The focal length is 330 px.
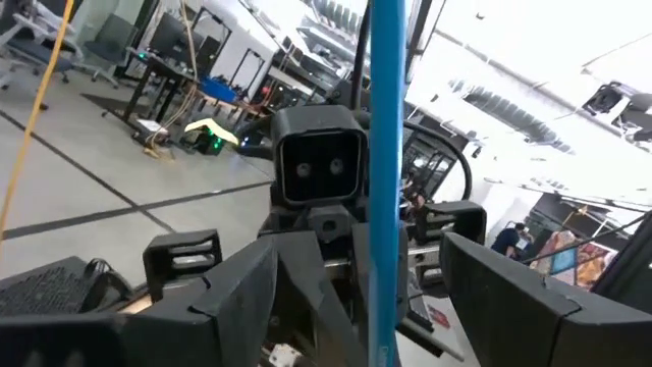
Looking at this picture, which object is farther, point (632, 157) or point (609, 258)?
point (632, 157)

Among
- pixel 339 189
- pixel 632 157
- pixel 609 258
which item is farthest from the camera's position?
pixel 632 157

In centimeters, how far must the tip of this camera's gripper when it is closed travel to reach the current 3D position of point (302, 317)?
6.8

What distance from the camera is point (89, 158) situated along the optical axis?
9.419 feet

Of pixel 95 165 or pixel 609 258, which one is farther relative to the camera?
pixel 609 258

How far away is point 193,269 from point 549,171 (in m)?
5.357

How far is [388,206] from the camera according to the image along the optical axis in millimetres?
80

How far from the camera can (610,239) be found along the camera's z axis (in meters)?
3.719

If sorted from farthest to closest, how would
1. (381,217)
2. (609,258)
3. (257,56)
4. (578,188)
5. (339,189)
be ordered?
(257,56) > (578,188) > (609,258) > (339,189) > (381,217)

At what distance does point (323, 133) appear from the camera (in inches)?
6.75

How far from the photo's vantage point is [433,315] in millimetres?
1266

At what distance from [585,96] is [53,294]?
182.96 inches

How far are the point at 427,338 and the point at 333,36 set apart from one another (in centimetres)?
484.4

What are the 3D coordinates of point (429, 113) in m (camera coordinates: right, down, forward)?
(1.505, -1.092, 4.920)

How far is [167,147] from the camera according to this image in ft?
13.851

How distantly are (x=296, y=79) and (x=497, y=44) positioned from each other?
2.934m

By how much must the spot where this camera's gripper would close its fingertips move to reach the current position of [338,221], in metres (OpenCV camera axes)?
(-0.005, 0.000, 0.067)

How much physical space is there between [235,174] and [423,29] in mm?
3258

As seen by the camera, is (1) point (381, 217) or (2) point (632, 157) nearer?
(1) point (381, 217)

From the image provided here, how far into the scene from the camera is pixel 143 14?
4.984 metres

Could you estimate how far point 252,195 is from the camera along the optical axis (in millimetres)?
4351

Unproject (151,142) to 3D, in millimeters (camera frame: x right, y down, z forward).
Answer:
(-2068, -520, 3825)

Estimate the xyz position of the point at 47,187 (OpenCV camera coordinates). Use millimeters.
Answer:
(-1905, 2, 2210)

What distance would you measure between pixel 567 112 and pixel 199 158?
4632 mm

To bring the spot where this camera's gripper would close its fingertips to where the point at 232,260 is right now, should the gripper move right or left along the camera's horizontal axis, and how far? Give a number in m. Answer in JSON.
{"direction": "left", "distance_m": 0.034}

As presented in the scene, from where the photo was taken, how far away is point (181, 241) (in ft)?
0.552

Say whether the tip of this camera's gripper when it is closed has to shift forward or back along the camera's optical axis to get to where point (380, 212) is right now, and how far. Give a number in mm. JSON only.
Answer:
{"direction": "back", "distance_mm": 29}
